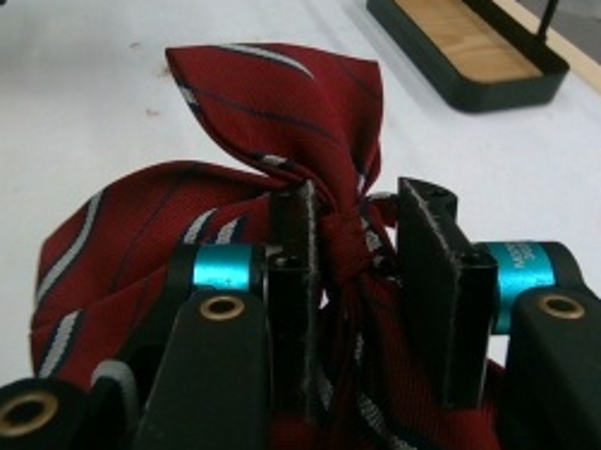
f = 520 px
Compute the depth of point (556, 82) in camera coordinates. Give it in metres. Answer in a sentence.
The camera sees point (556, 82) at a depth of 0.39 metres.
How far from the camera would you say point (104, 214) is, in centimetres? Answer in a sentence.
Point (104, 214) appears at a camera distance of 14 centimetres.
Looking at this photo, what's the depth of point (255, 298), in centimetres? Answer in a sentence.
The distance from the camera to point (255, 298) is 7 centimetres.
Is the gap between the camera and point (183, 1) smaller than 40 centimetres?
No
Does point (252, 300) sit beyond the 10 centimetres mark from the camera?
No
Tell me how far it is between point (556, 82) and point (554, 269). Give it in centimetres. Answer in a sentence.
The distance separating point (556, 82) and point (554, 269) is roughly 37 centimetres.
